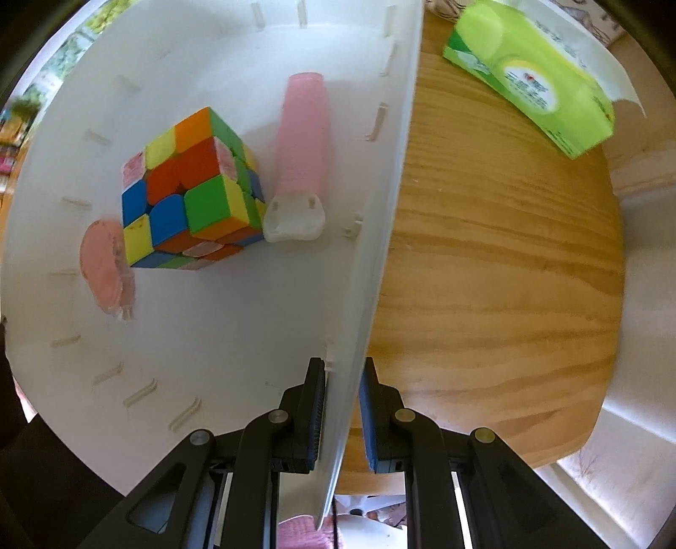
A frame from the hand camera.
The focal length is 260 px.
How distant is the spot at pixel 172,345 from the spot at pixel 536,295? Give it in centimeters.
22

For this image, determine the depth of the spot at pixel 244,364. Give it in centimeters.
13

Are the camera and the spot at pixel 536,295 separated by more than 21 cm? (Y/N)
N

What's the camera's distance to the spot at pixel 456,261? Give it in centimeters.
12

